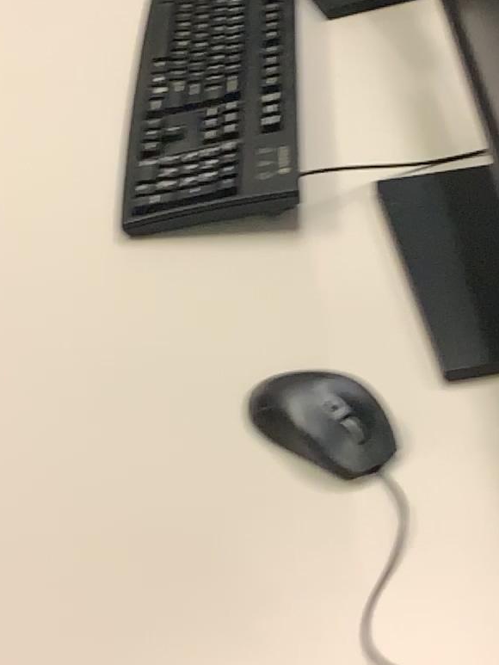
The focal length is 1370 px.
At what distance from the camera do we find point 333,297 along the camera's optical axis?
1.11 metres

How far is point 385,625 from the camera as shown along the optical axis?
87 centimetres

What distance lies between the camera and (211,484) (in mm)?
970

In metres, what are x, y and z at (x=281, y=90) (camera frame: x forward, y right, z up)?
(1.27, 0.03, 0.23)

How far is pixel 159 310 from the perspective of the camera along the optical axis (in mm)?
1113

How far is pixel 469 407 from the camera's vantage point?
100 centimetres

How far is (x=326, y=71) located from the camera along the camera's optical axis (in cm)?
136

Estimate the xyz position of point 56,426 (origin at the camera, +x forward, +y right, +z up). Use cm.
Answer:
(102, -14, -7)

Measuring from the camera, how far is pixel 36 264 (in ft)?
3.83

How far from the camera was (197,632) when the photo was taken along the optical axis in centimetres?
88

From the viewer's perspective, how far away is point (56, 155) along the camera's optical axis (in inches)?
50.9
